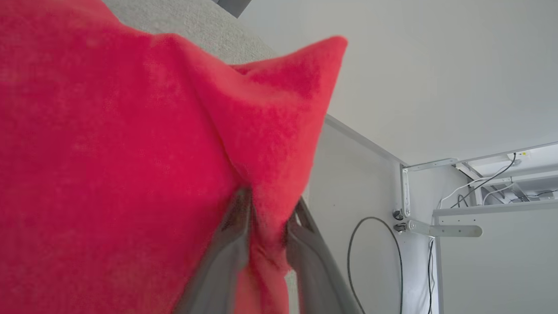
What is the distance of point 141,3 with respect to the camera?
185 millimetres

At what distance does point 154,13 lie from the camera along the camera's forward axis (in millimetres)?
191

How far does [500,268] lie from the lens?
27.06 inches

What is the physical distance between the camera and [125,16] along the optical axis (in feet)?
0.566
